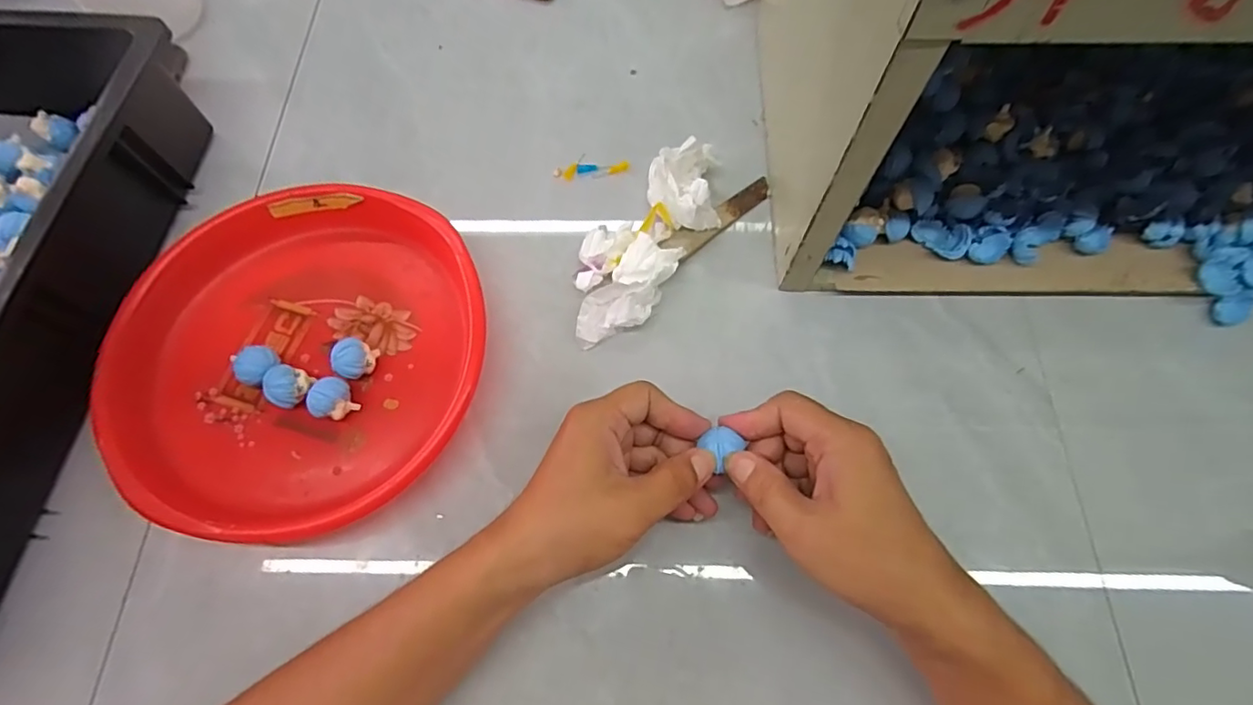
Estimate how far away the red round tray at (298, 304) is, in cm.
39.7
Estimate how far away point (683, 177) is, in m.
0.42
